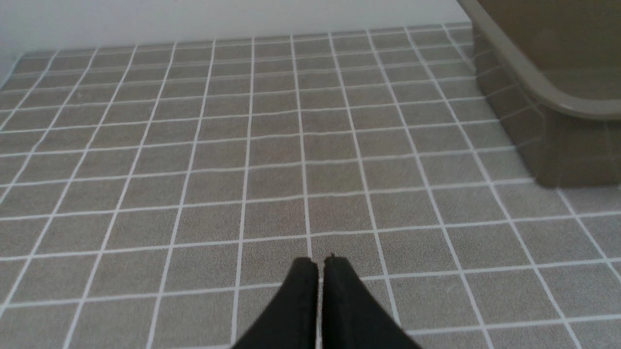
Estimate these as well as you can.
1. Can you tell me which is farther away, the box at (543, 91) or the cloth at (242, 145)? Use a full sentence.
In terms of distance to the camera, between the box at (543, 91) and the cloth at (242, 145) the larger belongs to the cloth.
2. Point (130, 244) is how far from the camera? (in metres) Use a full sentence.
Point (130, 244) appears at a camera distance of 0.300 metres.
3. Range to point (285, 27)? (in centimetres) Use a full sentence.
The estimated depth of point (285, 27) from the camera is 56.8 centimetres.
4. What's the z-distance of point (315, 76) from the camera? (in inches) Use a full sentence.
From the viewpoint of this photo, point (315, 76) is 18.5 inches away.
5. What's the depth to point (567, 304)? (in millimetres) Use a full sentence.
Point (567, 304) lies at roughly 266 millimetres from the camera.
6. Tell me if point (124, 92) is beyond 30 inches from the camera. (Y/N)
N
